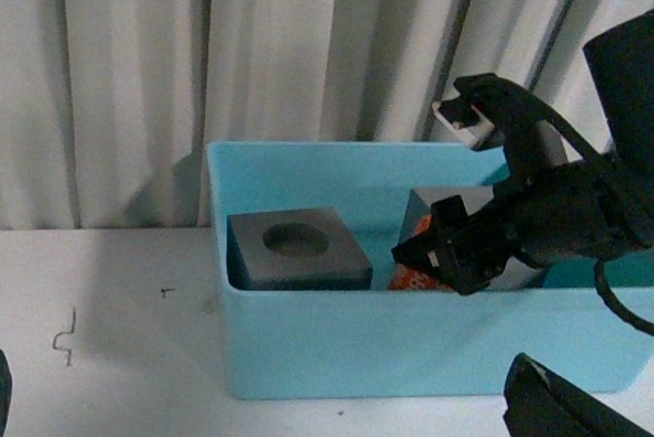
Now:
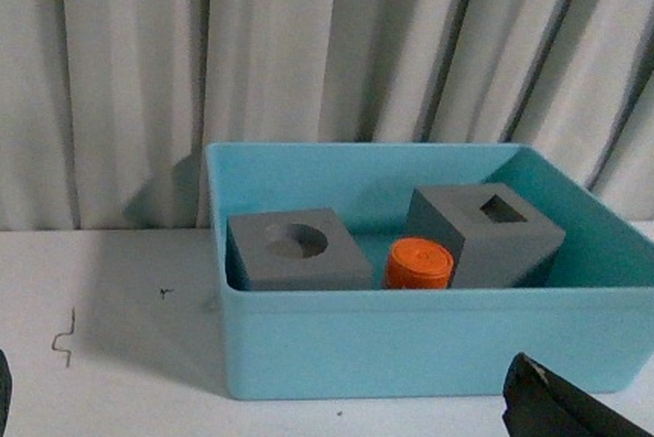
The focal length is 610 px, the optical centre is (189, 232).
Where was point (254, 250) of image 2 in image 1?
[256, 249]
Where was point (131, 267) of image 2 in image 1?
[131, 266]
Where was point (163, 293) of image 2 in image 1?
[164, 292]
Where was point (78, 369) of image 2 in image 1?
[78, 368]
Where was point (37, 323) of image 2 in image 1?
[37, 322]
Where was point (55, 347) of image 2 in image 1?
[56, 347]
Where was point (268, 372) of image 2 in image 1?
[269, 372]
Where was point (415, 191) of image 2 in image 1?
[413, 191]
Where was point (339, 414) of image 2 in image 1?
[341, 414]
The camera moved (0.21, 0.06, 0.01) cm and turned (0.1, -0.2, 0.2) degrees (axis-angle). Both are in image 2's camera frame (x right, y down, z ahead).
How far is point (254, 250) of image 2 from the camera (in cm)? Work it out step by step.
Match in image 1: (256, 249)
Lens distortion: small
Without the rotation = (256, 249) rotated by (-0.1, 0.2, -0.2) degrees = (258, 250)
Shift in x = 258 − 254 = 4 px, too small to triangulate
Depth by eye ≈ 45.9 cm
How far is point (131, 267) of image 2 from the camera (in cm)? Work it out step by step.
Match in image 1: (131, 266)
Lens distortion: small
Without the rotation = (131, 266) rotated by (-0.1, 0.2, -0.2) degrees = (133, 267)
Shift in x = 133 − 131 = 2 px, too small to triangulate
Depth by eye ≈ 57.9 cm
